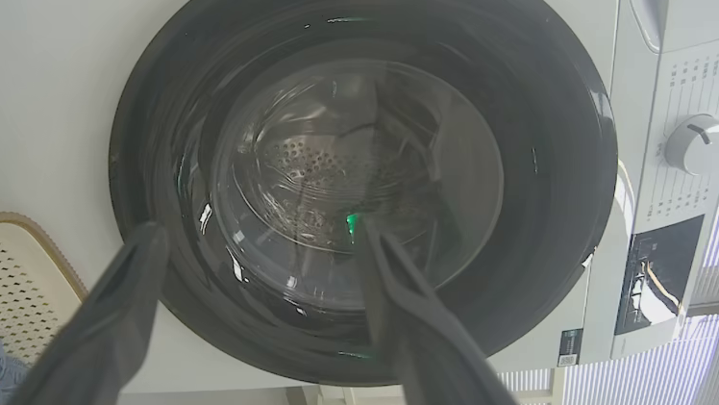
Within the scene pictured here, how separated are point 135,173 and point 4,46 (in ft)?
0.55

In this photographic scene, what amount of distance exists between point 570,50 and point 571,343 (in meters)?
0.37

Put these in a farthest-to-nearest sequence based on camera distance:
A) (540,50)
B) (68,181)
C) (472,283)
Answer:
(472,283) > (68,181) > (540,50)

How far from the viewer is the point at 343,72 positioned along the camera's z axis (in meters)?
0.43

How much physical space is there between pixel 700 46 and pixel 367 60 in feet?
0.90

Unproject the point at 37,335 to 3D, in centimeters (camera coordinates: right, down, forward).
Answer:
(-37.6, 16.0, 52.0)

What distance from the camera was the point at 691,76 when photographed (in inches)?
17.45

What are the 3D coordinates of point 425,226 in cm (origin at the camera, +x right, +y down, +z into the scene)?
(6.7, 2.5, 53.7)

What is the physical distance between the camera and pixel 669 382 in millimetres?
1778

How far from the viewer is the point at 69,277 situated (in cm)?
49.7

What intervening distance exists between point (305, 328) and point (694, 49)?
1.487 ft

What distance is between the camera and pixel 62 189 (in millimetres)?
459

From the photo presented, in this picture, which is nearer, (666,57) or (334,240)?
(666,57)

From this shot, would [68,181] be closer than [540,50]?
No

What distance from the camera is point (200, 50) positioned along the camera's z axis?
35.5 centimetres

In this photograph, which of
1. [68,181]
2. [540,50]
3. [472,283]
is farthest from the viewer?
[472,283]

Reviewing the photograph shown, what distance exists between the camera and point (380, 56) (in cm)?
40.2

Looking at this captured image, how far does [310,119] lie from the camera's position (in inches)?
19.16

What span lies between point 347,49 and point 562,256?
0.925 feet

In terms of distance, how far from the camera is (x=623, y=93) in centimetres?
44.2

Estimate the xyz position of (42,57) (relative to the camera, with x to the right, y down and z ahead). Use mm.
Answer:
(-285, -129, 377)

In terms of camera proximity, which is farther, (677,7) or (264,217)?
(264,217)

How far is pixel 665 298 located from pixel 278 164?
0.44 metres
